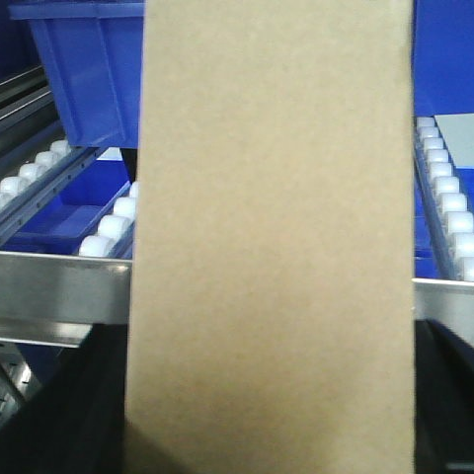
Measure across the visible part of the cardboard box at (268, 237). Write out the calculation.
Real size: about 4.8 cm
Endpoints: (135, 237), (412, 237)
Size in the image = 412 - 135 = 277 px
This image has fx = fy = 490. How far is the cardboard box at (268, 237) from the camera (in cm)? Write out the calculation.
Depth = focal length * real size / size in the image = 490 * 4.8 / 277 = 8.5 cm
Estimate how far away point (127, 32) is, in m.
0.532
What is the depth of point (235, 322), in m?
0.086
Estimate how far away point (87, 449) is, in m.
0.069
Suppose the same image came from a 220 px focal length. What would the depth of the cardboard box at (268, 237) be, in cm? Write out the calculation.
Depth = focal length * real size / size in the image = 220 * 4.8 / 277 = 3.8 cm
